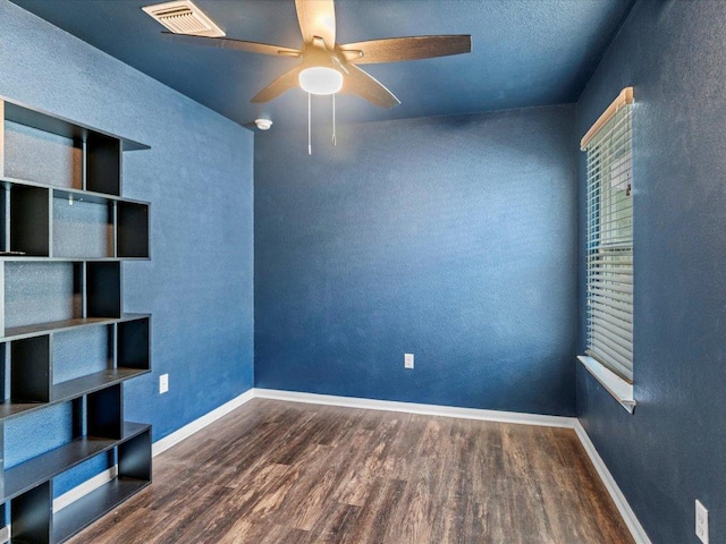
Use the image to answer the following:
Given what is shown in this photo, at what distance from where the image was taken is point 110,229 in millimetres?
2508

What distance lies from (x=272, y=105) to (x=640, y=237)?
259 cm

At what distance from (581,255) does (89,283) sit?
322 centimetres

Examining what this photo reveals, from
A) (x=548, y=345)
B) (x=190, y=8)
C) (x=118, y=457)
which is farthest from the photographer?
(x=548, y=345)

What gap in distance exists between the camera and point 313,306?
3.87 m

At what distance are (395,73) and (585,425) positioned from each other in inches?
106

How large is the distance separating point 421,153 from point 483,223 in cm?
79

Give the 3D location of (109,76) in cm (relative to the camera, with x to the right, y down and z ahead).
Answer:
(-148, -115, 249)

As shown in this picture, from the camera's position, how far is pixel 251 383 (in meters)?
4.00

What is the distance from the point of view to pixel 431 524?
6.91 ft

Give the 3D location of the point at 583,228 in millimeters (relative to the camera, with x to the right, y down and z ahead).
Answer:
(1592, -315, 3070)

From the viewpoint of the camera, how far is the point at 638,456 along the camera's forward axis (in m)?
1.95

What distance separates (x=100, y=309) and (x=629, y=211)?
286cm

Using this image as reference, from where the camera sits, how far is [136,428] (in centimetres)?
240

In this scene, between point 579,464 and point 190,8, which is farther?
point 579,464

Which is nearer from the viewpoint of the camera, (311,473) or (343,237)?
(311,473)

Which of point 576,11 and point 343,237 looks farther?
point 343,237

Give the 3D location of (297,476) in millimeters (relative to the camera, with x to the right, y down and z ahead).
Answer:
(-393, 1234, 2564)

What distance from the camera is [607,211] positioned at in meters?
2.61

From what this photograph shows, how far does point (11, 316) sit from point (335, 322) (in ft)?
7.56

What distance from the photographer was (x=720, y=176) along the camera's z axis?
1.32 meters

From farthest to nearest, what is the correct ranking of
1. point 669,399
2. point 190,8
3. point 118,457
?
1. point 118,457
2. point 190,8
3. point 669,399

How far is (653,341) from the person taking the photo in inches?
70.9
